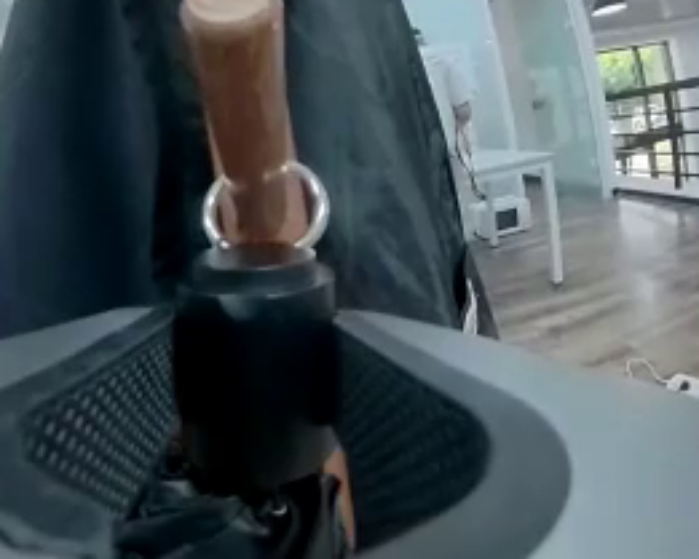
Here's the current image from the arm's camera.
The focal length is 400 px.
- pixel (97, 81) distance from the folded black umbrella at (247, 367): 0.184 meters.
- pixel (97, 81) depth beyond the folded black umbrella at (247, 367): 0.075 meters.
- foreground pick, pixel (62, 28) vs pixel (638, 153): Pixel (62, 28).
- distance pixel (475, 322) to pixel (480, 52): 3.852 meters.
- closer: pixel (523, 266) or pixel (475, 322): Pixel (475, 322).
